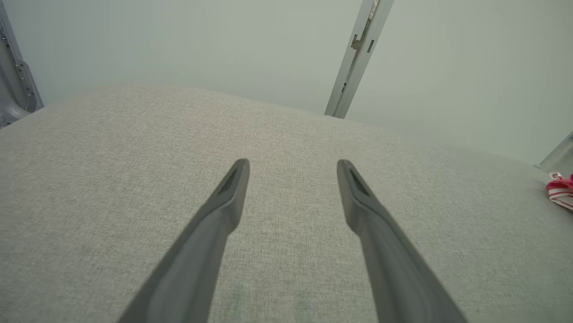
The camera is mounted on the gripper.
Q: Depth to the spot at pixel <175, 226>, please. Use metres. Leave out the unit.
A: 0.181
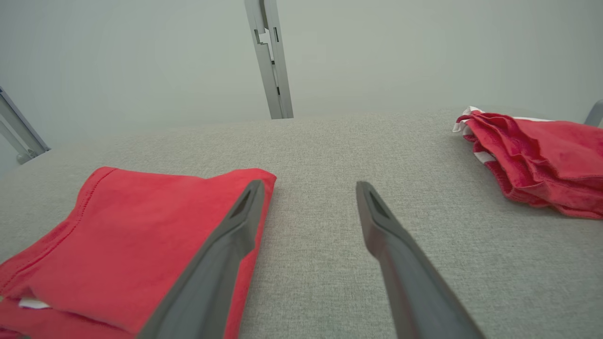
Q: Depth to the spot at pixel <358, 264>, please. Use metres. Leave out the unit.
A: 0.185
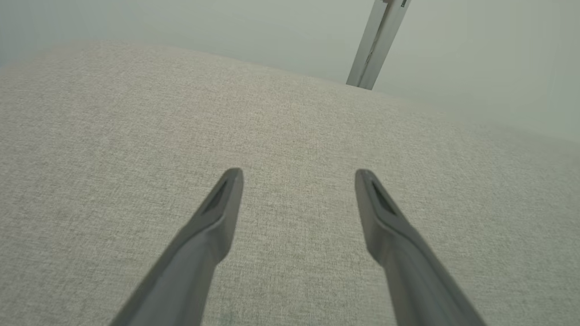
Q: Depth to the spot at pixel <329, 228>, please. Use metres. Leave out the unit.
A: 0.207
